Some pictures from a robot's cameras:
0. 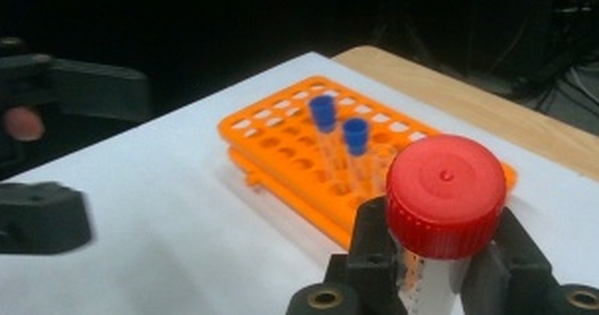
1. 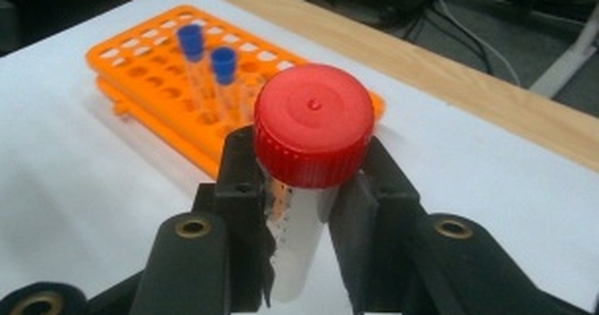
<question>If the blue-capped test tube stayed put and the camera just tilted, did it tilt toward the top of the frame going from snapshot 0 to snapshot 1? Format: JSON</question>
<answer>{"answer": "no"}</answer>
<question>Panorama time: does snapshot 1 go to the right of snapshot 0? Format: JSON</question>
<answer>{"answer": "yes"}</answer>
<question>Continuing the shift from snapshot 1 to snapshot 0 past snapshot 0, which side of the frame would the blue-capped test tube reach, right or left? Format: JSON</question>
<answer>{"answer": "right"}</answer>
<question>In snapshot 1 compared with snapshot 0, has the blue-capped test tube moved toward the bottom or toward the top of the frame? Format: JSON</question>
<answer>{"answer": "toward the top"}</answer>
